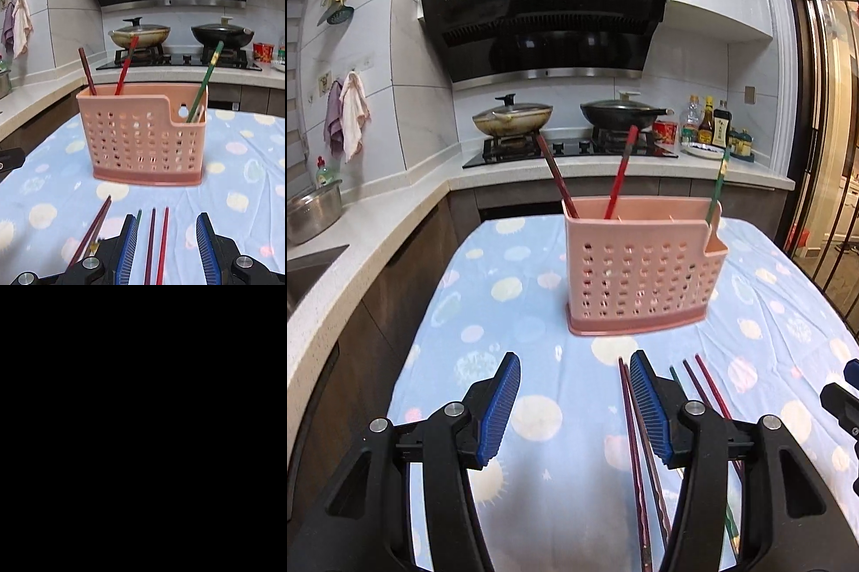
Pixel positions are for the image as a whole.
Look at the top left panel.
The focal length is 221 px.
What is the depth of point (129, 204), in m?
0.320
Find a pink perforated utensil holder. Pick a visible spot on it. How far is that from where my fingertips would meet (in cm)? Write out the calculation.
Where the fingertips would meet: at (168, 227), depth ~ 12.9 cm
Pink perforated utensil holder: at (144, 138), depth ~ 30.7 cm
Ahead = object depth - fingertip depth = 30.7 - 12.9 = 17.8 cm
Right of the fingertips ~ -3.3 cm
Down from the fingertips ~ -7.7 cm
Total distance = sqrt(ahead**2 + right**2 + down**2) = sqrt(17.8**2 + (-3.3)**2 + (-7.7)**2) = 19.7 cm
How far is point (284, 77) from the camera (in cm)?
77.9
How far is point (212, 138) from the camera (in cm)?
47.1
